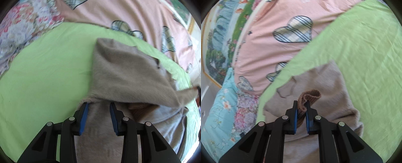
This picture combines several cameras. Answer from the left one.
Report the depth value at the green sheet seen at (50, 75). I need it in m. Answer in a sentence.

Looking through the camera, the green sheet seen at (50, 75) is about 0.138 m away.

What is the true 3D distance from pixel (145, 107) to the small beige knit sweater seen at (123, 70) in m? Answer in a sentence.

The vector from pixel (145, 107) to the small beige knit sweater seen at (123, 70) has a length of 0.087 m.

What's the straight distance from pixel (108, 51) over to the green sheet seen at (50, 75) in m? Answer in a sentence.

The distance separating pixel (108, 51) and the green sheet seen at (50, 75) is roughly 0.143 m.

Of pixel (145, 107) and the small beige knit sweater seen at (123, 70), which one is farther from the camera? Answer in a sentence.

Comparing the small beige knit sweater seen at (123, 70) with pixel (145, 107), the object at greater depth is the small beige knit sweater seen at (123, 70).

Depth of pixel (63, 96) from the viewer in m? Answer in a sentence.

The distance between the lens and pixel (63, 96) is 0.124 m.

